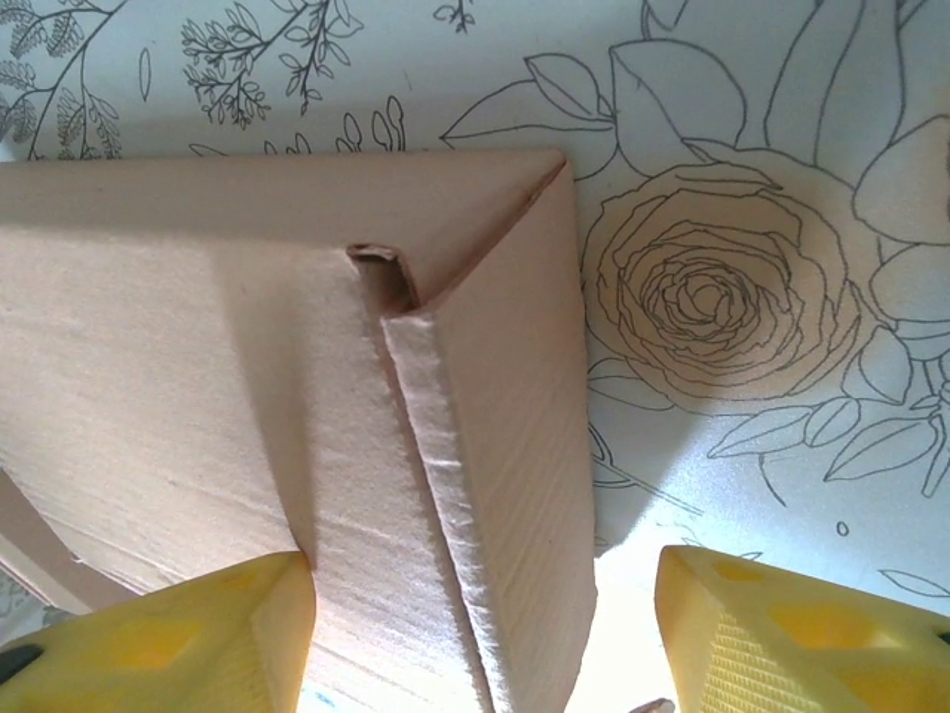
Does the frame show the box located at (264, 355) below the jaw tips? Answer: No
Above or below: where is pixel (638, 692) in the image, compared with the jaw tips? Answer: Below
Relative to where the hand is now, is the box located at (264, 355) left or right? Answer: Left
